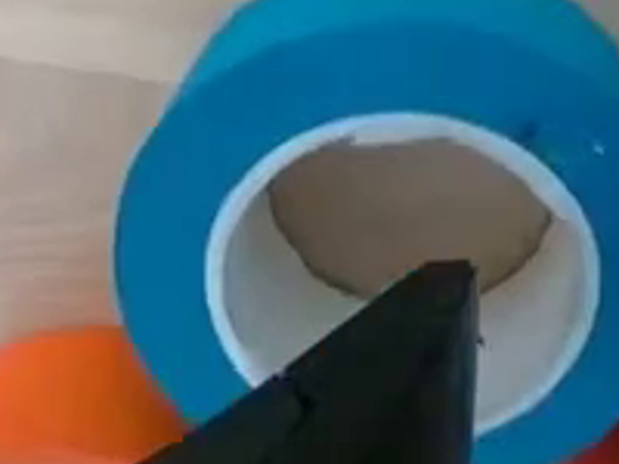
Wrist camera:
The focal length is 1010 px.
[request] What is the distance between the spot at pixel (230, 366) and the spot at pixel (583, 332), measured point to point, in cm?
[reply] 3.9 centimeters
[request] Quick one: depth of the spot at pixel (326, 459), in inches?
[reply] 2.6 inches
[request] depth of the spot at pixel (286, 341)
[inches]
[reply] 4.9 inches
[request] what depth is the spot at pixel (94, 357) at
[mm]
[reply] 148 millimeters
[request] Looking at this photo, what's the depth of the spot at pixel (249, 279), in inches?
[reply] 4.8 inches
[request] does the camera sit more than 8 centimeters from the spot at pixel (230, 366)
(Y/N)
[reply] Y
